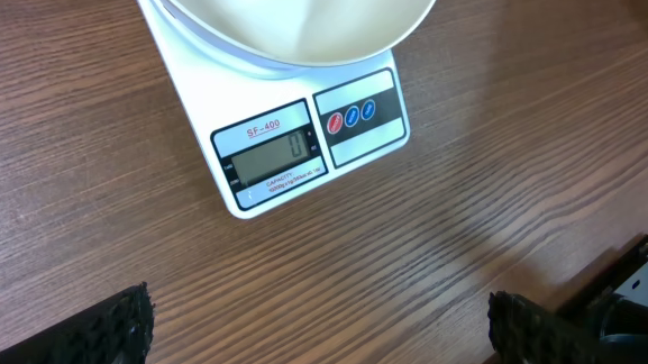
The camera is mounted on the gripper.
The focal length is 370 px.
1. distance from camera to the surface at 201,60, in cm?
21.4 centimeters.
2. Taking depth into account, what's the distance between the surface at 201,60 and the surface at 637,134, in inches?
Roughly 20.0 inches.
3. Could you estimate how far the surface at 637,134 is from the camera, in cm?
About 43.6 centimeters from the camera.
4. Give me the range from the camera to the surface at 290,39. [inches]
Roughly 8.6 inches from the viewpoint.
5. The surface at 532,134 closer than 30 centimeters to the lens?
No
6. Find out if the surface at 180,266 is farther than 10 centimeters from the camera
Yes
